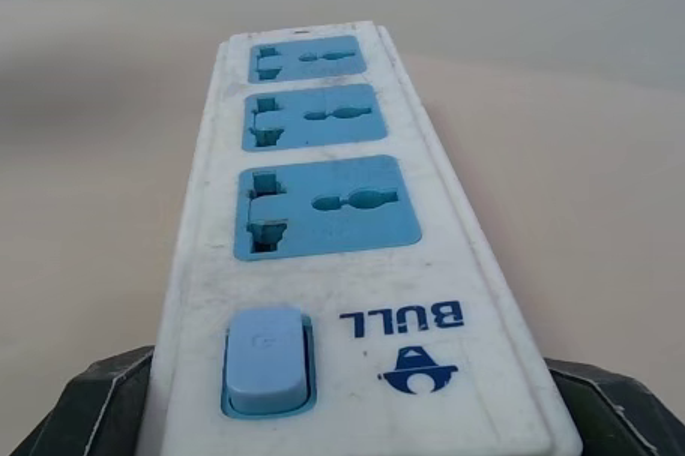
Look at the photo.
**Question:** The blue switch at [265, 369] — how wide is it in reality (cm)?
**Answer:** 1.1 cm.

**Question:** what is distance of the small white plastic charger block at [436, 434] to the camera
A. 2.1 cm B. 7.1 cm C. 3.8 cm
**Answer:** B

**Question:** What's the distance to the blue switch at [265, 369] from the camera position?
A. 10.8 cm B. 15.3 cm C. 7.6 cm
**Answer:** C

